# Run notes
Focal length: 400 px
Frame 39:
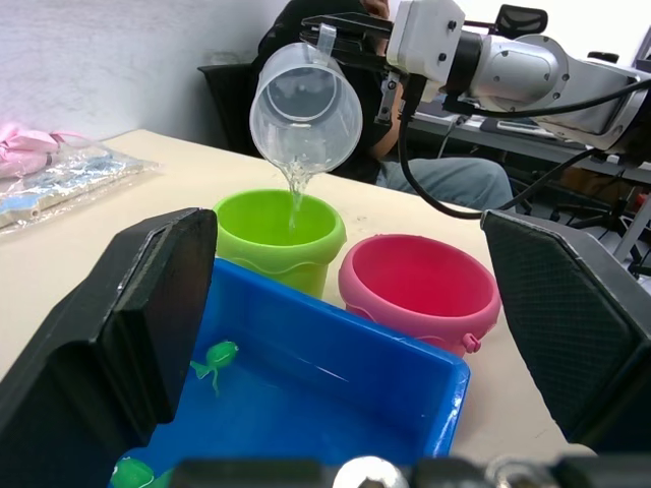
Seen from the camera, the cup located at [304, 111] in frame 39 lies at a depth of 35 cm.
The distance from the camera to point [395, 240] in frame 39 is 32 cm.
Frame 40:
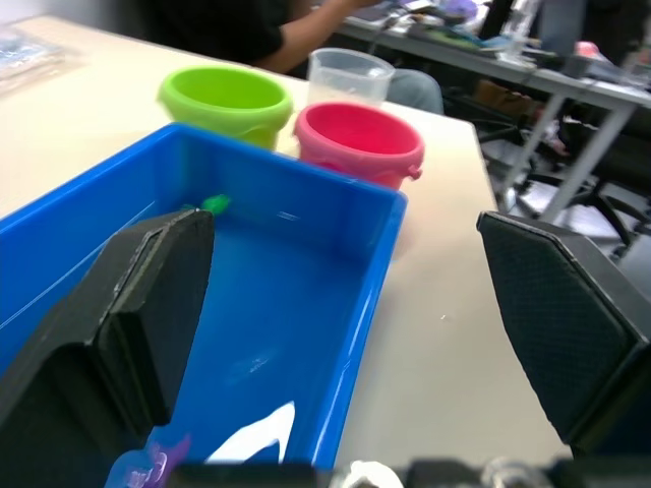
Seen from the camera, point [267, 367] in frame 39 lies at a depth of 29 cm.
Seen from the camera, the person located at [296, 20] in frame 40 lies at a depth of 93 cm.
